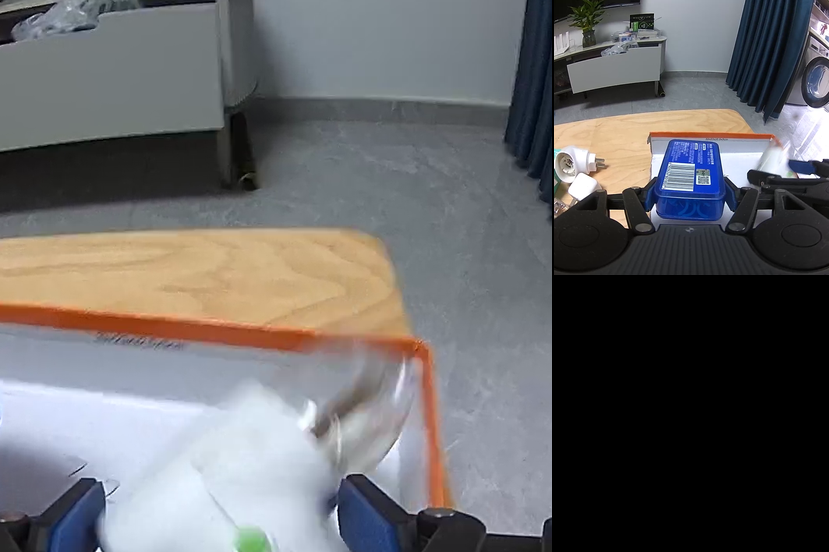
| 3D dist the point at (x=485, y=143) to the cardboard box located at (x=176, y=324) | 142.4cm |
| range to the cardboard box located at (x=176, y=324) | 22.6cm |
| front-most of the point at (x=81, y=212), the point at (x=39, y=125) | The point at (x=39, y=125) |
